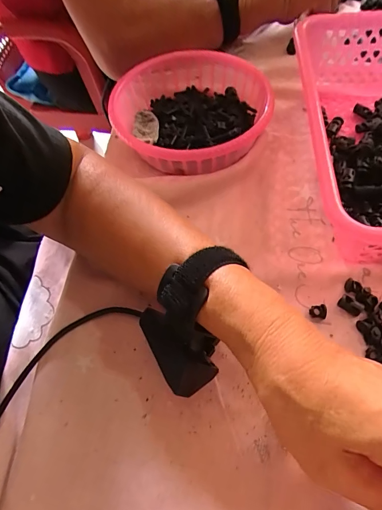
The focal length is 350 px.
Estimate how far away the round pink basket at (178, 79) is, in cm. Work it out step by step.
Edge pixels: (107, 108), (273, 108)
True span ≈ 18.3 cm
Span in pixels = 273 - 107 = 166 px
Distance = focal length · true span / span in pixels = 350 · 18.3 / 166 = 38.6 cm
